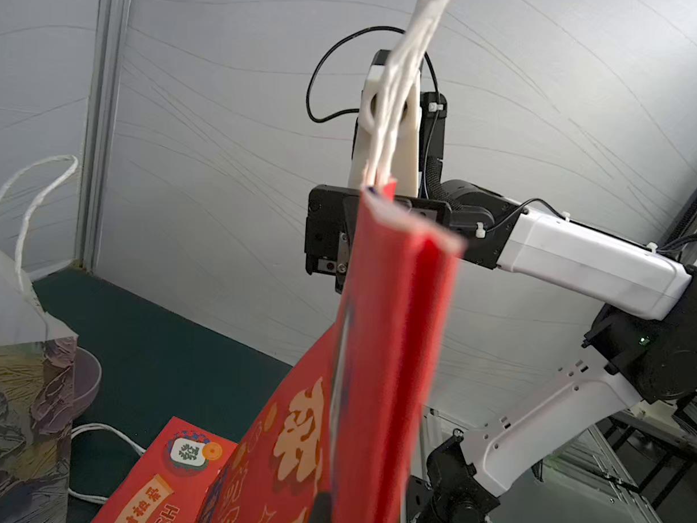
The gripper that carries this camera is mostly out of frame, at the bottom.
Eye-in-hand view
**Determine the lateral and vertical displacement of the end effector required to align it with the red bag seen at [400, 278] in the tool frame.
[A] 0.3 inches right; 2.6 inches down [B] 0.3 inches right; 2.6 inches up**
B

